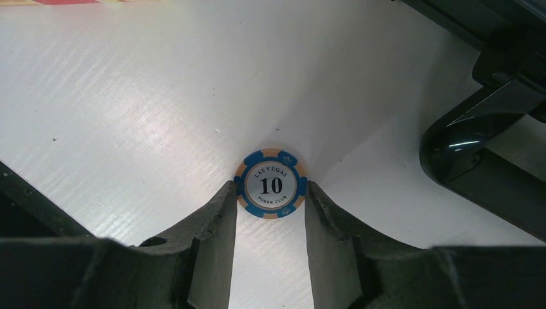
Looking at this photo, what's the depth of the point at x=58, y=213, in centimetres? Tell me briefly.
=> The estimated depth of the point at x=58, y=213 from the camera is 16.1 centimetres.
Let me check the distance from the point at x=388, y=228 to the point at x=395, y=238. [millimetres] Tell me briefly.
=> As the crow flies, the point at x=388, y=228 to the point at x=395, y=238 is 8 millimetres.
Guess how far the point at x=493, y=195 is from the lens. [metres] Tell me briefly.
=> The point at x=493, y=195 is at a depth of 0.134 metres.
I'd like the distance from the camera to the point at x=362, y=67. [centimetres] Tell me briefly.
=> The estimated depth of the point at x=362, y=67 from the camera is 13.5 centimetres.
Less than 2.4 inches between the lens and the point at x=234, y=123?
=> nope
